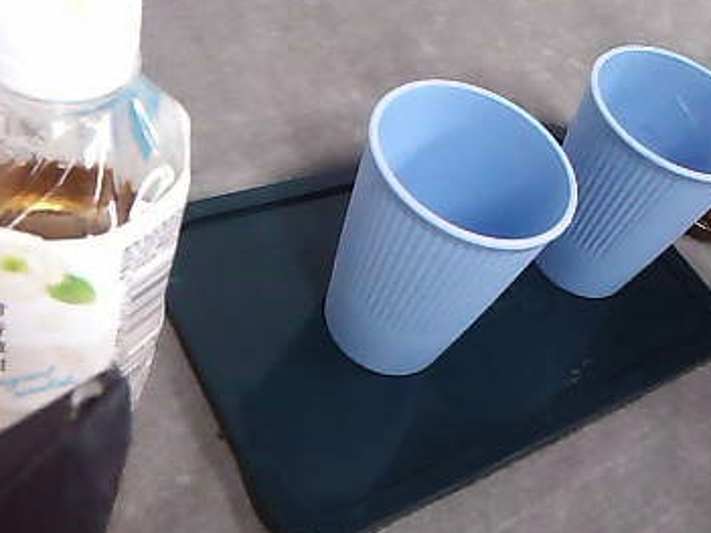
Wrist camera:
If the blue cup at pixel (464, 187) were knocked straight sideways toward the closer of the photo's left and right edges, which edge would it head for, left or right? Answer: Right.
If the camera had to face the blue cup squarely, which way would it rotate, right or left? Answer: Right.
